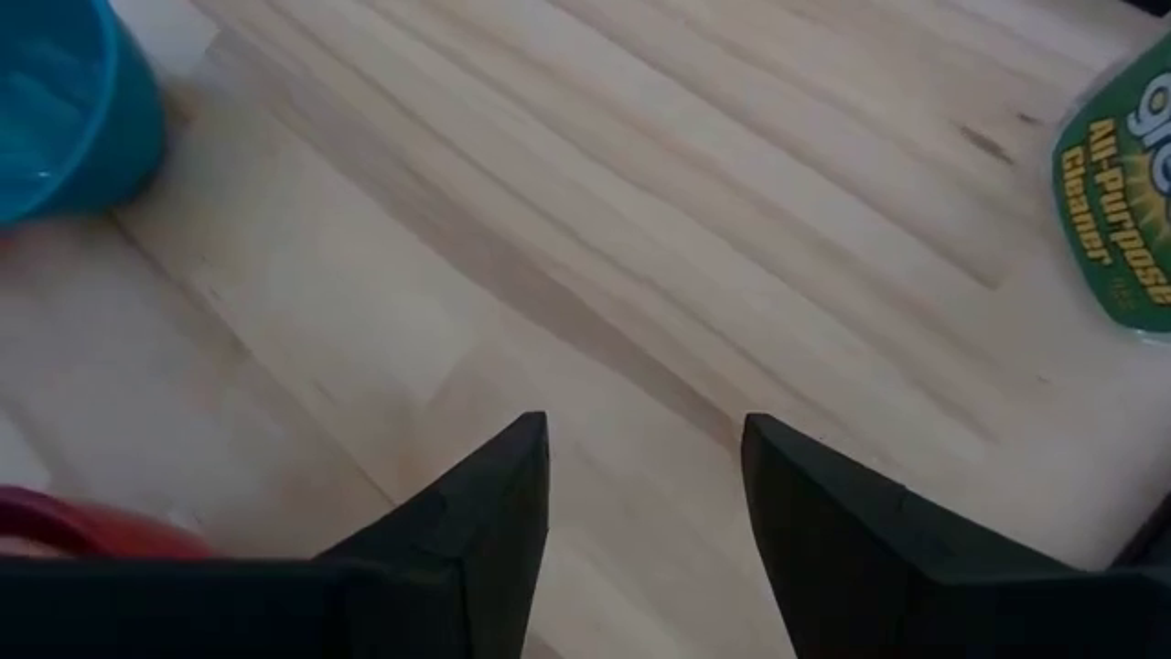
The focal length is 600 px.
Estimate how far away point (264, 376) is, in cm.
33.0
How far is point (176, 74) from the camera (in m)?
0.378
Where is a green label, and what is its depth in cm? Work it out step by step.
Pixel: (1111, 154)
Edge pixels: (1111, 81), (1111, 317)
Span in pixels = 317 − 81 = 236 px
Real span ≈ 8.7 cm
Distance from the camera = focal length × real span / span in pixels = 600 × 8.7 / 236 = 22.1 cm
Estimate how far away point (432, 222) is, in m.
0.320
